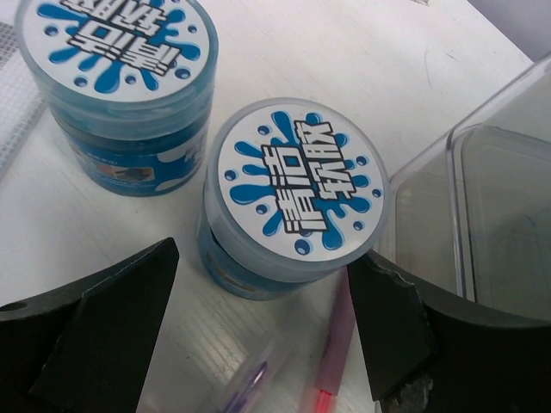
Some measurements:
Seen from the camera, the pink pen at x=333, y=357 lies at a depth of 16cm.
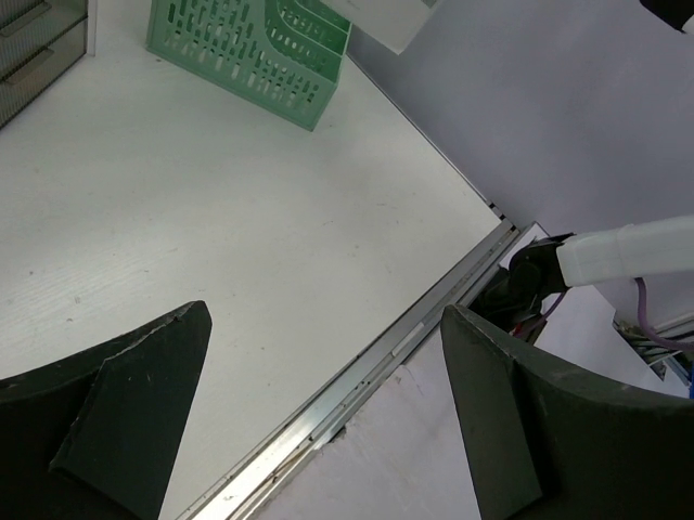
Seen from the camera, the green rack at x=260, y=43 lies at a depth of 56cm.
